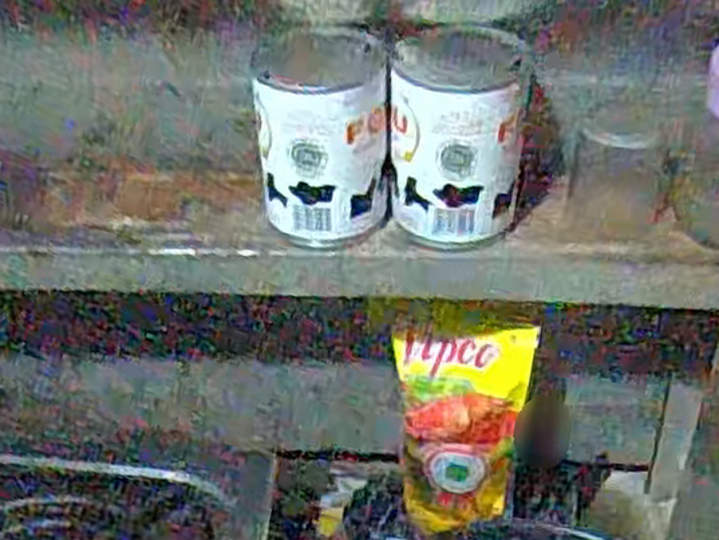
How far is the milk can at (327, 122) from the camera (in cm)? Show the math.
Opposite edges: (318, 27), (321, 246)
Actual span ≈ 12.3 cm
Span in pixels = √((321 − 318)² + (246 − 27)²) = 219 px
Focal length ≈ 970 px
Depth = focal length × actual span ÷ span in pixels = 970 × 12.3 ÷ 219 = 54.5 cm
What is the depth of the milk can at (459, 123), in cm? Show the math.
Opposite edges: (459, 25), (459, 247)
Actual span ≈ 12.3 cm
Span in pixels = 247 − 25 = 222 px
Depth = focal length × actual span ÷ span in pixels = 970 × 12.3 ÷ 222 = 53.7 cm
